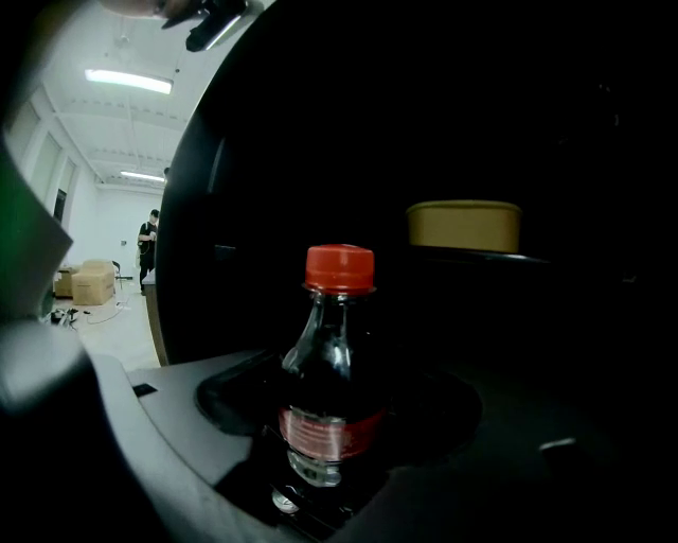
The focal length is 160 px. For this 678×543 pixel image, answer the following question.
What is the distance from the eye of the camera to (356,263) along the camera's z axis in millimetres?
92

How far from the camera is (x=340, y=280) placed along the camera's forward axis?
0.090 m

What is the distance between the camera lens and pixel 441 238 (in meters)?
0.128

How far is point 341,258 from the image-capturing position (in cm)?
9.1

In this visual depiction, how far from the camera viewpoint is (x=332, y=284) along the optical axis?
90 mm

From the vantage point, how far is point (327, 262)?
0.092 m

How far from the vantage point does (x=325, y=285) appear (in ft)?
0.299
